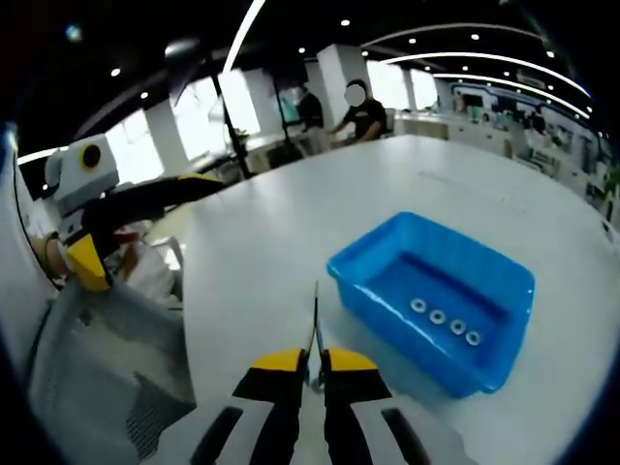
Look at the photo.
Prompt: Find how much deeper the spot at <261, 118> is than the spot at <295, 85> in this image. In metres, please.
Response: 2.02

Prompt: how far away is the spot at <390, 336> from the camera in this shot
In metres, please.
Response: 0.15

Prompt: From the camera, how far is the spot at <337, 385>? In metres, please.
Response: 0.07

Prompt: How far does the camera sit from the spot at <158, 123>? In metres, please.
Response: 2.48

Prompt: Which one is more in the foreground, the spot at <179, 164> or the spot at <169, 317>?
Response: spot at <169, 317>

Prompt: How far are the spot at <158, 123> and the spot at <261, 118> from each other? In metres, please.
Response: 2.09

